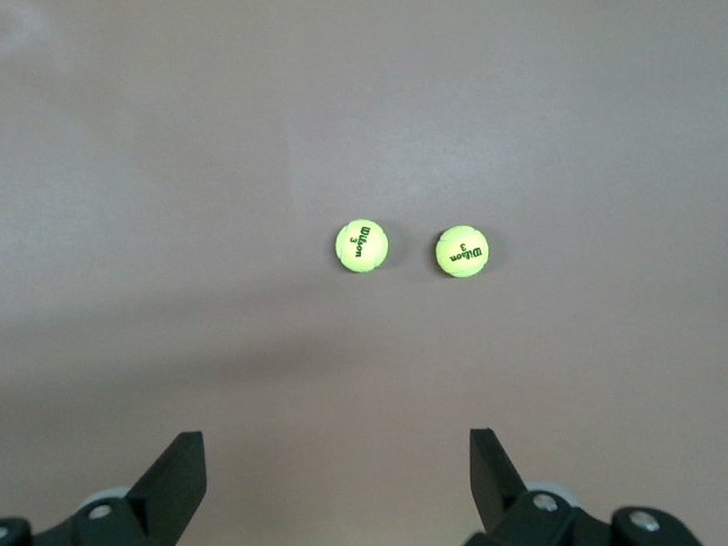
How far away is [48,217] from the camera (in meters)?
0.62

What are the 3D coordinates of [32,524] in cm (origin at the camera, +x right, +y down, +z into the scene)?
(-49.9, 37.8, 67.6)

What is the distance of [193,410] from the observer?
25.88 inches

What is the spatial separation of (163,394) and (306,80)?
486mm

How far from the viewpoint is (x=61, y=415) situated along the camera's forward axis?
65.5 centimetres

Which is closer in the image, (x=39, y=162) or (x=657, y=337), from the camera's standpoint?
(x=39, y=162)

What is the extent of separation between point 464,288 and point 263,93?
0.38m

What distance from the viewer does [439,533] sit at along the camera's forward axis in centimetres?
69.0

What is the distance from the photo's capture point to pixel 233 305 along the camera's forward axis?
2.093 ft

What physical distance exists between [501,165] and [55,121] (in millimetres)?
605

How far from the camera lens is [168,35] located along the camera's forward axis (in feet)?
1.93

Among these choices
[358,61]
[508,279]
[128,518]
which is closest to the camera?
[128,518]

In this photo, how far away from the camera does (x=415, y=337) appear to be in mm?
649

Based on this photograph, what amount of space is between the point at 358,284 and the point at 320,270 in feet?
0.18

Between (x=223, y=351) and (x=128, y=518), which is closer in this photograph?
(x=128, y=518)

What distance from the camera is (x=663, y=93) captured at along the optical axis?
1.989ft

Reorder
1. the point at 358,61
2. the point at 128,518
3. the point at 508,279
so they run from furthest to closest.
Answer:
the point at 508,279, the point at 358,61, the point at 128,518

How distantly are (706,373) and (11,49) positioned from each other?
1.07 metres

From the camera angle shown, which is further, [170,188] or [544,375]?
[544,375]

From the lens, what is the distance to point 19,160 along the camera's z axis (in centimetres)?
60.7

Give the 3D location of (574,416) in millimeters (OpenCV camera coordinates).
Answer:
(316, 215, 668)

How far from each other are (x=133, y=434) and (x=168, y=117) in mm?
458

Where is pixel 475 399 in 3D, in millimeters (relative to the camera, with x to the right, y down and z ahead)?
(165, 188, 662)
